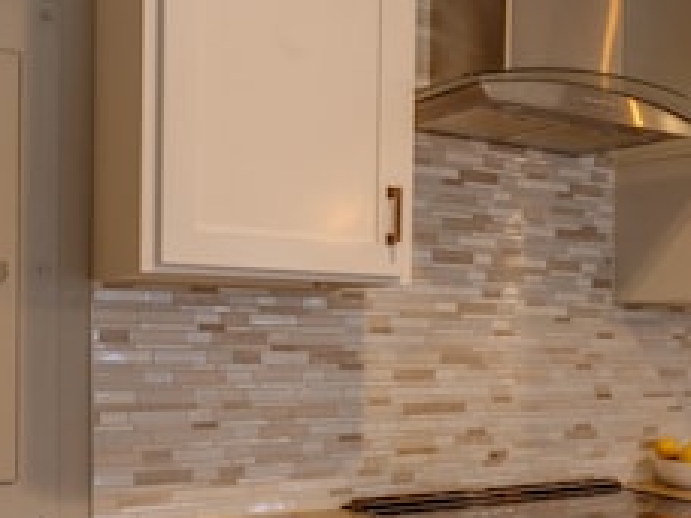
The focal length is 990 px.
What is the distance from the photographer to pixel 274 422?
1.99m

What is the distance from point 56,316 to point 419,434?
2.57 ft

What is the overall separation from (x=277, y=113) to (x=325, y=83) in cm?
11

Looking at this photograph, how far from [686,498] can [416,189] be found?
97 cm

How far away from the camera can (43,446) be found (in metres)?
1.81

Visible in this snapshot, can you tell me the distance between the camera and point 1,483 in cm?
177

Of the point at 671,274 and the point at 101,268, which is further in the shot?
the point at 671,274

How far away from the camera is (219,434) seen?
1.93m

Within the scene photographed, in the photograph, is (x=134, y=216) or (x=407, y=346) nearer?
(x=134, y=216)

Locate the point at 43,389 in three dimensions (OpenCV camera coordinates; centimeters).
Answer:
(-52, 24, 182)

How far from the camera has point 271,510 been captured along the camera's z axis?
1.97m

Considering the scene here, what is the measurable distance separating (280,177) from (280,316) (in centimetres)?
39

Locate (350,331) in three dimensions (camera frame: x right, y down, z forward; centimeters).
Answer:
(2, 16, 208)

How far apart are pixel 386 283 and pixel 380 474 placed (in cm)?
50

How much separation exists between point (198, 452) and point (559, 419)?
89 centimetres

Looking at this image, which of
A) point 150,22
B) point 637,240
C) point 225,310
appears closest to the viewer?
point 150,22

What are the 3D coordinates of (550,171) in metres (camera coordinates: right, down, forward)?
(0.50, -0.21, 2.35)

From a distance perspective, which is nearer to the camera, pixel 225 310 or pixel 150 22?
pixel 150 22

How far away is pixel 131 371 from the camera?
1.88 m

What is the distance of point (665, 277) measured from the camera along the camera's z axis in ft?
7.47

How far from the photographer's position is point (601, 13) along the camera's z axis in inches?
85.7

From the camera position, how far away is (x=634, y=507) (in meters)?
2.07

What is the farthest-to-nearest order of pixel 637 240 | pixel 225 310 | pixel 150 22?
pixel 637 240 > pixel 225 310 > pixel 150 22
